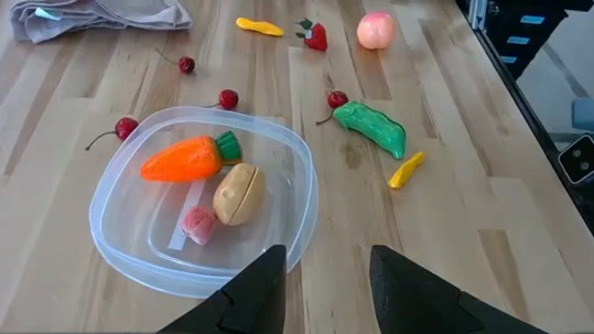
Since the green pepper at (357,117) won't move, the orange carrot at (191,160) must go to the right in the image to meet it.
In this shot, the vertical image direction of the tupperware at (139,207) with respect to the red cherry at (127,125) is down.
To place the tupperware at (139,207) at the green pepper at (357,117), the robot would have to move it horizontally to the right in the image.
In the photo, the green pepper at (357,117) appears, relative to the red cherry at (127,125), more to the right.
